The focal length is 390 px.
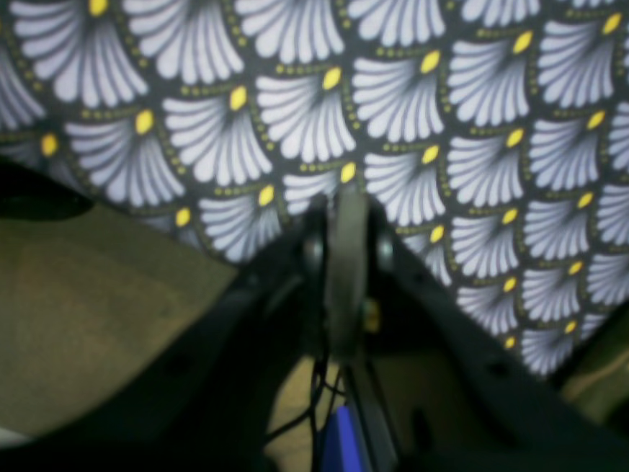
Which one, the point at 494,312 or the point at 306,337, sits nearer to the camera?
the point at 306,337

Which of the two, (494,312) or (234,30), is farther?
(494,312)

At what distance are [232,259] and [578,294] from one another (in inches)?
4.99

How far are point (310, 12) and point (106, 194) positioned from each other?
0.256 ft

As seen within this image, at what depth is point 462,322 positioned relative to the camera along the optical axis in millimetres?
71

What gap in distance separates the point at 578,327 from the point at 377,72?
124 mm

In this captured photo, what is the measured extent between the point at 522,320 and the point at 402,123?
88 mm

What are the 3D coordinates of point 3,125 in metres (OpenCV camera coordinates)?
(-0.084, -0.030, 0.111)

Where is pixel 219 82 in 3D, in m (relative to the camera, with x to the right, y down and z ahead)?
(-0.026, -0.042, 0.110)

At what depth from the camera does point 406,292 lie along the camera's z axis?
0.079 metres

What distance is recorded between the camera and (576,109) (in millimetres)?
116

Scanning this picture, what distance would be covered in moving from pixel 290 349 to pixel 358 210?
0.126ft

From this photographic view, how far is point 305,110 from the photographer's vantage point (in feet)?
0.373

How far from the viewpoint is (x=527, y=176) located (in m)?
0.123

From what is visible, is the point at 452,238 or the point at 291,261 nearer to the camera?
the point at 291,261

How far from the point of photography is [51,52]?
0.346ft

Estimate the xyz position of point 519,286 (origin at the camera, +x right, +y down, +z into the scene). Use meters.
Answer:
(0.074, 0.018, 0.138)

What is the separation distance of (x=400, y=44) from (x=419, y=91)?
14 mm

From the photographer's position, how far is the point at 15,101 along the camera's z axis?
0.109 metres

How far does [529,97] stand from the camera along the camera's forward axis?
0.114m

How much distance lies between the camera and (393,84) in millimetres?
112
